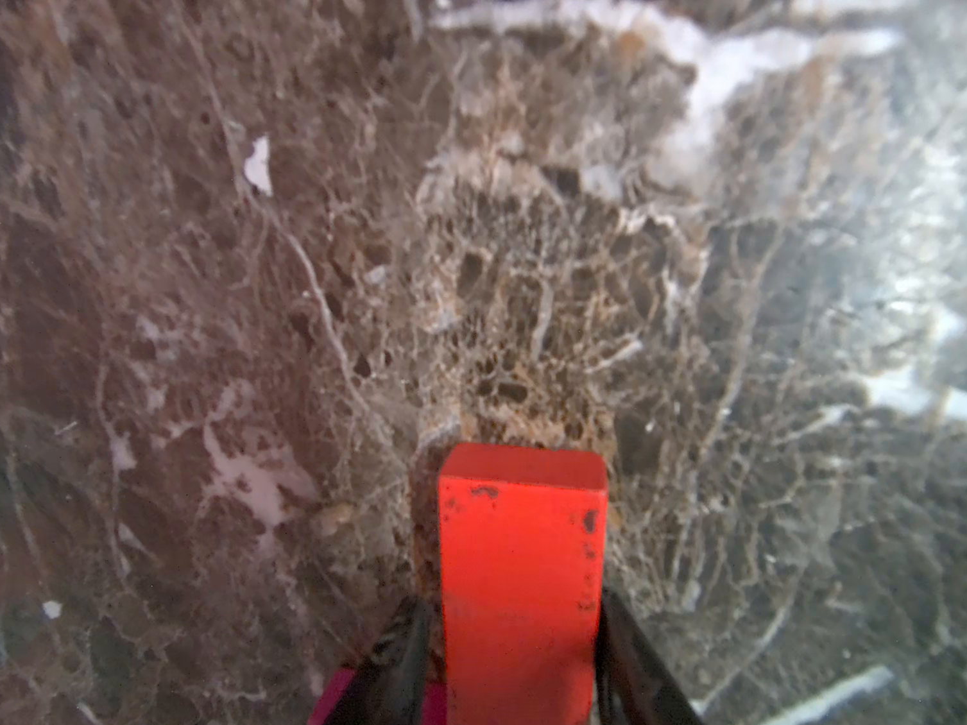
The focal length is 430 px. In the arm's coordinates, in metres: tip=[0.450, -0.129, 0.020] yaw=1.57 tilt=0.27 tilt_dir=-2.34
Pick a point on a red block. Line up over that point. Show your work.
Red block: at (522, 586)
Going straight down, the gripper lands at: (508, 617)
Gap right in the picture ≈ 0.005 m
Gap up in the picture ≈ 0.019 m
Picture right, in the arm's axes = (cos(yaw), sin(yaw)) = (cos(1.57), sin(1.57)) = (0.001, 1.000)
Picture up, in the arm's axes = (-sin(yaw), cos(yaw)) = (-1.000, 0.001)
Move = gap right × picture right + gap up × picture up = 0.005 × (0.001, 1.000) + 0.019 × (-1.000, 0.001) = (-0.019, 0.005) m
Target = tip + move = (0.450, -0.129) + (-0.019, 0.005) = (0.431, -0.124) m
Length of the move = √((-0.019)² + 0.005²) = 0.01965 m
Lined up before the move (within 0.02 m)? 0.01965 < 0.02, so yes
